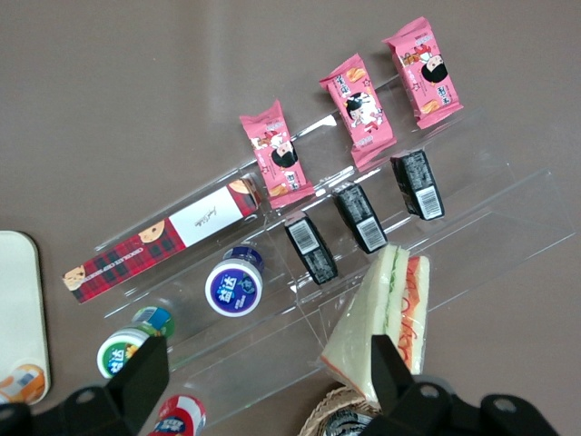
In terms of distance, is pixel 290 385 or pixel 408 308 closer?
pixel 408 308

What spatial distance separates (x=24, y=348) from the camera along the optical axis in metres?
0.52

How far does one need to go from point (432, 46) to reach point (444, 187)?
0.620 feet

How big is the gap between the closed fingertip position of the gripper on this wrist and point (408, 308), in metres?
0.20

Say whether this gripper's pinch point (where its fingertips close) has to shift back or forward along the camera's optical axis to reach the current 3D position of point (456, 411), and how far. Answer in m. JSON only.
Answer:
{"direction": "back", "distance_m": 0.062}

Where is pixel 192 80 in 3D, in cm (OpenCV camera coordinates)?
(-13.9, -18.9, 47.7)

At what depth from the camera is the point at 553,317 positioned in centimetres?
52.6

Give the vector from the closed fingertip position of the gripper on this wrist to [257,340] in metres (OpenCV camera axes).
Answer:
(-0.046, 0.128, 0.365)

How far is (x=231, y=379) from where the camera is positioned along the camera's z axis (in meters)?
0.53

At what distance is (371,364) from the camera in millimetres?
135

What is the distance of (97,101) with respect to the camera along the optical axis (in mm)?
479

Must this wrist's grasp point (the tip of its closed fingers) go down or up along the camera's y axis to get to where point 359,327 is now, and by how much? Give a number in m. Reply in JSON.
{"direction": "down", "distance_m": 0.043}

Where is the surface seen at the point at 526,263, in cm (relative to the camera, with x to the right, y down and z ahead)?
(34.6, 6.7, 51.5)

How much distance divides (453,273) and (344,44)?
36.2 cm

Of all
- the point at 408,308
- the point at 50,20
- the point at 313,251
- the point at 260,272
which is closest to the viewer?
the point at 408,308

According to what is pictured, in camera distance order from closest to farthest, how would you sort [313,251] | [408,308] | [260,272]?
[408,308]
[313,251]
[260,272]

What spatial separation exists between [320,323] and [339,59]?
1.230 ft

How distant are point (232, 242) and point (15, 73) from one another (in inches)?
14.79

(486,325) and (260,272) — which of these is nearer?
(260,272)

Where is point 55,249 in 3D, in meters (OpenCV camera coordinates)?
(-0.347, 0.045, 0.504)

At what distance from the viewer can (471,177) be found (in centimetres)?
49.8

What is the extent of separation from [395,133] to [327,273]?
9.44 inches

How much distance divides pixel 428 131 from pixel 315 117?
0.527ft

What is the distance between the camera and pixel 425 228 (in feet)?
1.66

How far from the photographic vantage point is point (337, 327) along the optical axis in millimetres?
349

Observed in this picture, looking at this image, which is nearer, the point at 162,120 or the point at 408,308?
the point at 408,308

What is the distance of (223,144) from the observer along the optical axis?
0.49 metres
